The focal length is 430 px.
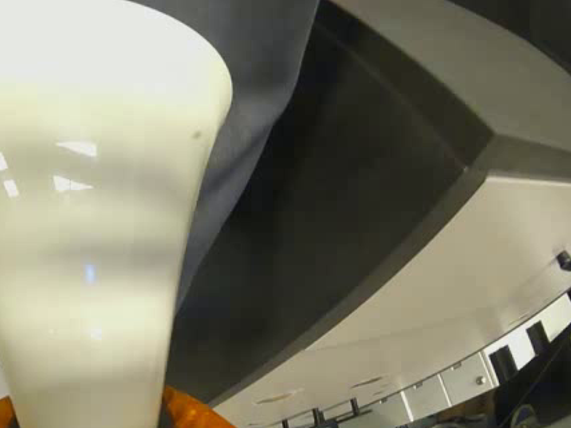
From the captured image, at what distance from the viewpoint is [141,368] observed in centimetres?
10.4

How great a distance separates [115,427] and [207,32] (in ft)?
0.491

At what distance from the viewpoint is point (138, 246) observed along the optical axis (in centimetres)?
10.5

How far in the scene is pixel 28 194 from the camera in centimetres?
8.9

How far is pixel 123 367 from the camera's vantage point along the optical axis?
10.0 cm

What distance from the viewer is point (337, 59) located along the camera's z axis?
6.85 inches

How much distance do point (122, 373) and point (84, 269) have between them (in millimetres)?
34

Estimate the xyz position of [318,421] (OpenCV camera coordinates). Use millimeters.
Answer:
(112, 457, 768)

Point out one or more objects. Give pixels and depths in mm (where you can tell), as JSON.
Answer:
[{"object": "cream-white garment steamer", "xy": [59, 216], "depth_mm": 93}, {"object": "grey cabinet", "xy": [510, 256]}]

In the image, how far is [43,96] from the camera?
0.288ft

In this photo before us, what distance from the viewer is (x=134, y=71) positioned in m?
0.102

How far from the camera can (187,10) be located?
133 mm

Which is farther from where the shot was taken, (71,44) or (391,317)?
(391,317)

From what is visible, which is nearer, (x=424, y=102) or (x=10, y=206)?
(x=10, y=206)

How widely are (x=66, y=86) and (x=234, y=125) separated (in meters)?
0.086

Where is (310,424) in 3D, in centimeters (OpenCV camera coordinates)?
(10.0, 48.1, 79.5)

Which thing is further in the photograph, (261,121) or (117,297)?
(261,121)
